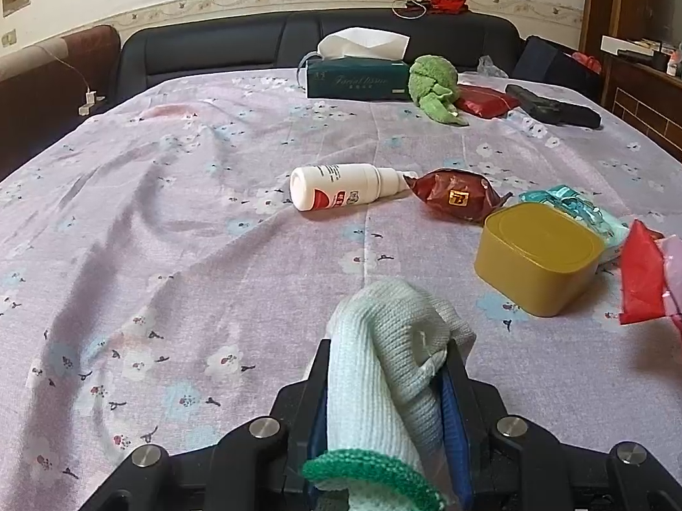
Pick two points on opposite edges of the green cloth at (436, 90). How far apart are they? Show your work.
Actual span ≈ 6.8 cm
Endpoints: (409, 95), (459, 87)
Span in the image = √((459 − 409)² + (95 − 87)²) = 51 px
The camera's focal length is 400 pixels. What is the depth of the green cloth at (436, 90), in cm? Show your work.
Distance from the camera = focal length × actual span / span in the image = 400 × 6.8 / 51 = 53.3 cm
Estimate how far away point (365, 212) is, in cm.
28.2
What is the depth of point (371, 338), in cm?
9.2
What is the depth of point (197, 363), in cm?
16.3
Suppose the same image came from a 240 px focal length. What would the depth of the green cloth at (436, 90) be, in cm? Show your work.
Distance from the camera = focal length × actual span / span in the image = 240 × 6.8 / 51 = 32.0 cm
